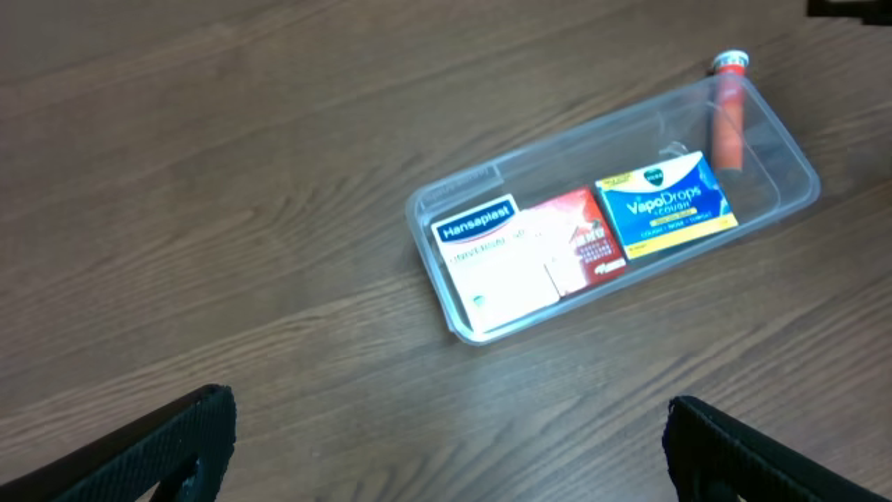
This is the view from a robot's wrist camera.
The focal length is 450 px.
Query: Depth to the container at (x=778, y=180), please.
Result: 38.7 cm
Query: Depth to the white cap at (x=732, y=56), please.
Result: 47.9 cm
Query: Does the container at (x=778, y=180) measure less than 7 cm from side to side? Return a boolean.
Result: false
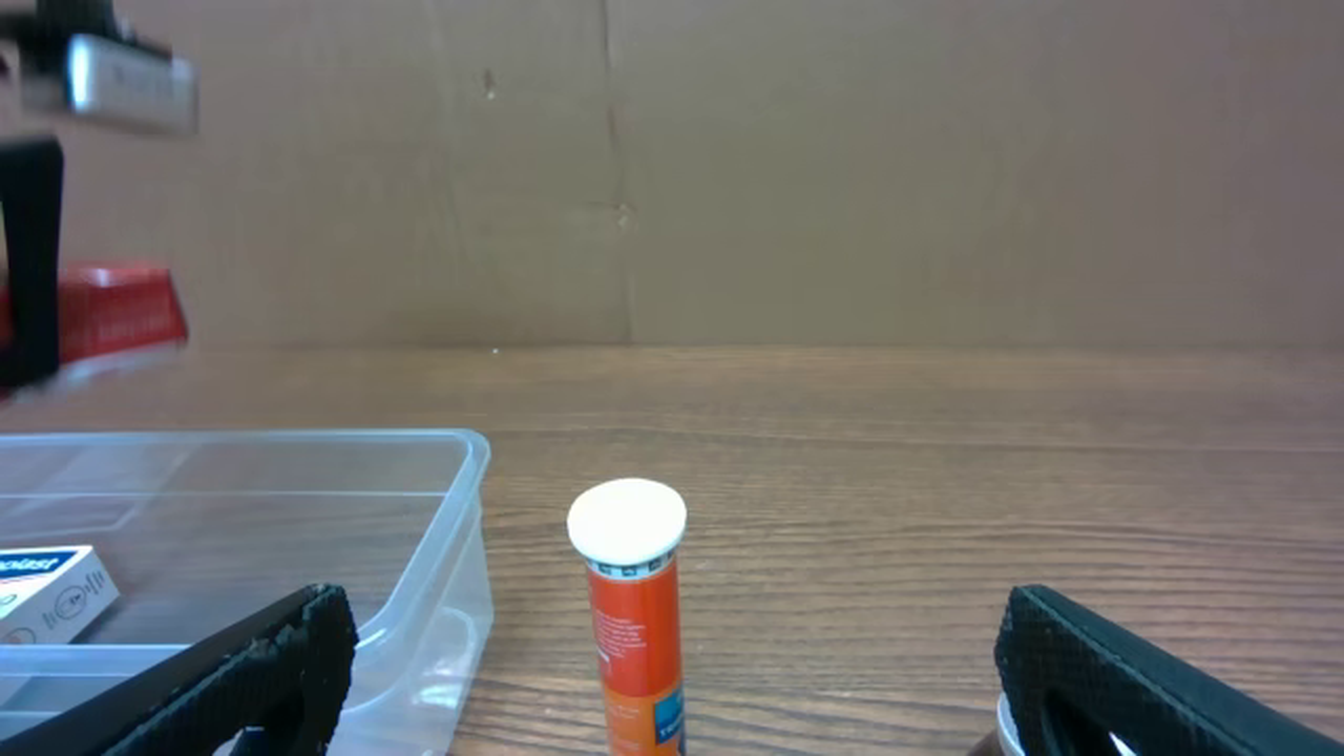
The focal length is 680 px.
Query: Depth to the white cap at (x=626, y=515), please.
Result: 19.8 cm
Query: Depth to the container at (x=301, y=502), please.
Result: 34.1 cm
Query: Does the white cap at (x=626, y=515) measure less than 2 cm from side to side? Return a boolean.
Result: false
